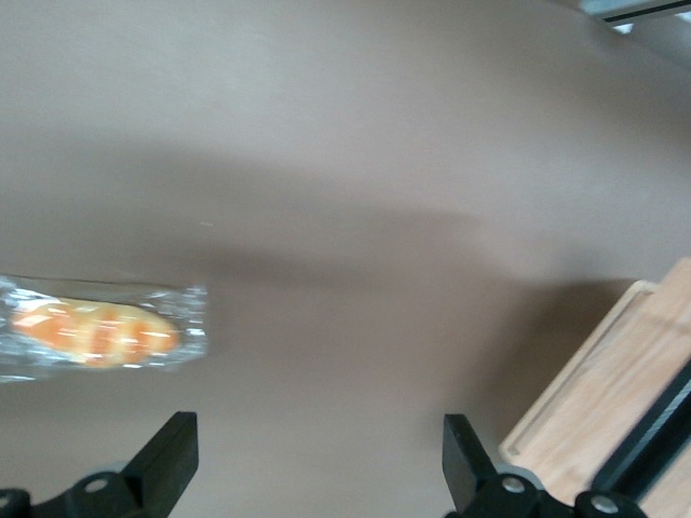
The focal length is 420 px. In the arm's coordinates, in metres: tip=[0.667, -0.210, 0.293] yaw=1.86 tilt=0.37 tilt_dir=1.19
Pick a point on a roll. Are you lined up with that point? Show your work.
Roll: pixel (99, 334)
Where the gripper would land: (249, 211)
Gap right in the picture ≈ -0.150 m
Gap up in the picture ≈ -0.098 m
Picture right, in the arm's axes = (cos(yaw), sin(yaw)) = (cos(1.86), sin(1.86)) = (-0.285, 0.958)
Picture up, in the arm's axes = (-sin(yaw), cos(yaw)) = (-0.958, -0.285)
Move = gap right × picture right + gap up × picture up = -0.150 × (-0.285, 0.958) + (-0.098) × (-0.958, -0.285) = (0.137, -0.116) m
Goal = tip + move = (0.667, -0.210) + (0.137, -0.116) = (0.804, -0.326) m
Length of the move = √(0.137² + (-0.116)²) = 0.180 m
Lined up (within 0.02 m)? 0.180 ≥ 0.02, so no
